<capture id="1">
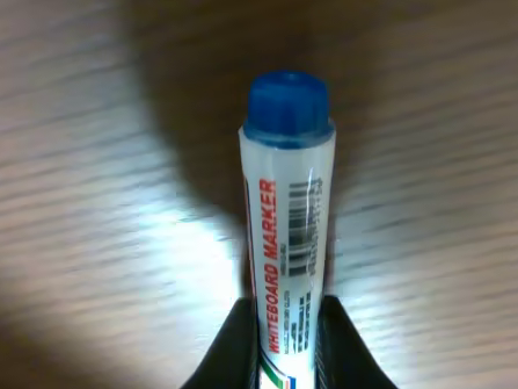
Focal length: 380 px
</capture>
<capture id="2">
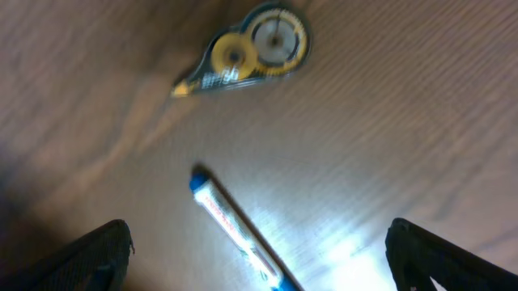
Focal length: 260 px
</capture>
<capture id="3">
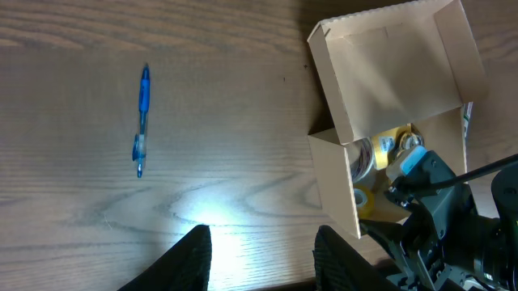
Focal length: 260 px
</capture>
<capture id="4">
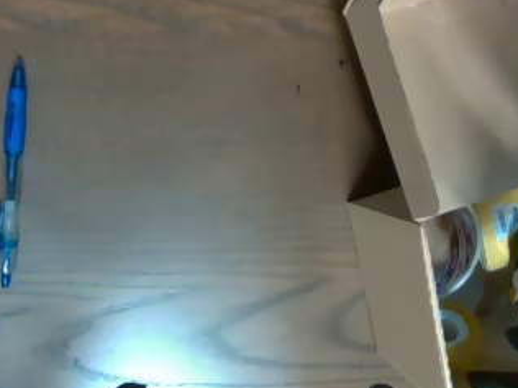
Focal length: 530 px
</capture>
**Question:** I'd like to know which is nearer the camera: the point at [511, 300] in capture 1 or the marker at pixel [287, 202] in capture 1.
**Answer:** the marker at pixel [287, 202] in capture 1

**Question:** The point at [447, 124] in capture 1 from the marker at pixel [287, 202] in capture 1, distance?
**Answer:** approximately 3.7 centimeters

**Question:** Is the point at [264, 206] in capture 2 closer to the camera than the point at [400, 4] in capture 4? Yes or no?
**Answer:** yes

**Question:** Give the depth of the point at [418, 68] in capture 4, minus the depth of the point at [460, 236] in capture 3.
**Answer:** 9.0 centimeters

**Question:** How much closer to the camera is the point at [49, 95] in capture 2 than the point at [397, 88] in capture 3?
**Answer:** 15.9 centimeters

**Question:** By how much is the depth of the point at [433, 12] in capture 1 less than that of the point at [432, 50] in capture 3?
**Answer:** 29.6 centimeters

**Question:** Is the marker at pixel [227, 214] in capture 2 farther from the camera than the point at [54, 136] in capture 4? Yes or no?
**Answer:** no

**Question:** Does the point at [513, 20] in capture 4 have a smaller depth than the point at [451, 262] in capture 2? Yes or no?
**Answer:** no

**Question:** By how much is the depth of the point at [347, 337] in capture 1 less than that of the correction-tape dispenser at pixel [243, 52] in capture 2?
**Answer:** 9.8 centimeters

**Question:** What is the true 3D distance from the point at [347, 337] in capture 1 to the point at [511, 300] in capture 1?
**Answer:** approximately 5.9 centimeters

